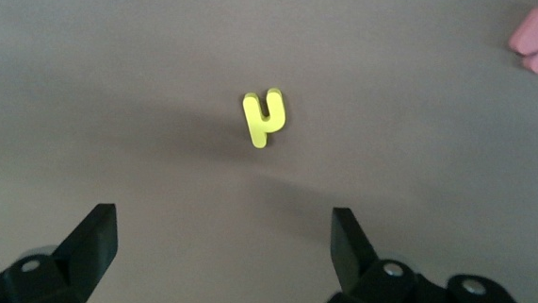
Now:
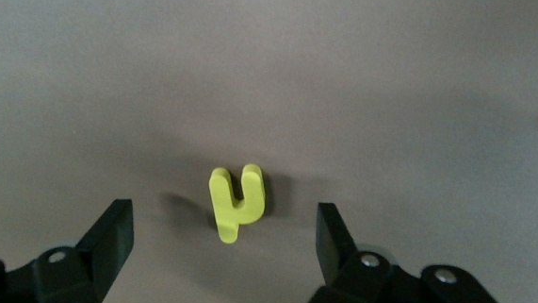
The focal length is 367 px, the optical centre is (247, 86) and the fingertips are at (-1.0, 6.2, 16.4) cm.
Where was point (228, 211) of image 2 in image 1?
[258, 123]
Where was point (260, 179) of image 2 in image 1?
[281, 98]
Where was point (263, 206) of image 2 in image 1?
[284, 118]
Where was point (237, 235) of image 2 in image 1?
[266, 141]
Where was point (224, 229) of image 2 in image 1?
[256, 137]
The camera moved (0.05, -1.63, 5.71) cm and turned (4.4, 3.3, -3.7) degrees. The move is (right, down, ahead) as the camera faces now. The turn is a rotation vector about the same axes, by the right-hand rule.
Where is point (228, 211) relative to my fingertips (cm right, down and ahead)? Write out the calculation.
Match in image 1: (258, 123)
Lens distortion: small
Without the rotation = (258, 123) rotated by (-4.4, -3.3, 3.7) degrees = (234, 152)
Disparity in y = 152 - 211 = -59 px
Pixels from centre = 152 - 86 = 66 px
Depth = (focal length * move down - pixels from centre * move ahead) / disparity = (367 * (-1.63) - 66 * 5.71) / (-59) = (-598.21 - 376.86) / (-59) = -975.07 / (-59) = 16.5 cm
Right of the camera = (x - centre x) * depth / focal length = (228 - 247) * 16.5 / 367 = -0.9 cm
Down from the camera = (y - centre y) * depth / focal length = (211 - 86) * 16.5 / 367 = 5.6 cm
From the fingertips = (right, down, depth) - fingertips = (-0.9, 5.6, 16.5) - (-1.0, 6.2, 16.4) = (0.1, -0.6, 0.1) cm
Between the fingers? yes
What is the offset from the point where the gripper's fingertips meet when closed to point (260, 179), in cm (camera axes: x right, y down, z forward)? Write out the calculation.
Match in image 1: (281, 98)
Lens distortion: small
Without the rotation = (281, 98) rotated by (-4.4, -3.3, 3.7) degrees = (258, 128)
Disparity in y = 128 - 179 = -51 px
Pixels from centre = 128 - 86 = 42 px
Depth = (focal length * move down - pixels from centre * move ahead) / disparity = (367 * (-1.63) - 42 * 5.71) / (-51) = (-598.21 - 239.82) / (-51) = -838.03 / (-51) = 16.4 cm
Right of the camera = (x - centre x) * depth / focal length = (260 - 247) * 16.4 / 367 = 0.6 cm
Down from the camera = (y - centre y) * depth / focal length = (179 - 86) * 16.4 / 367 = 4.2 cm
From the fingertips = (right, down, depth) - fingertips = (0.6, 4.2, 16.4) - (-1.0, 6.2, 16.4) = (1.6, -2.0, 0.0) cm
Between the fingers? no
